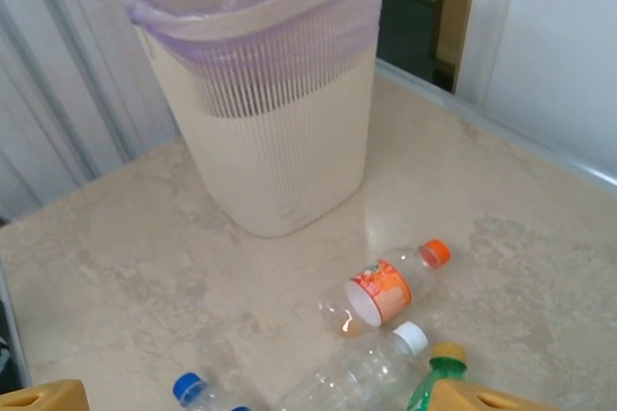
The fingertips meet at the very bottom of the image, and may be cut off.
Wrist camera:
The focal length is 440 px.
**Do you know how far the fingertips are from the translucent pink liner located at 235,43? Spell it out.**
Thirty-four centimetres

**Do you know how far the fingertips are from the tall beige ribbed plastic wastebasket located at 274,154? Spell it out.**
Forty-one centimetres

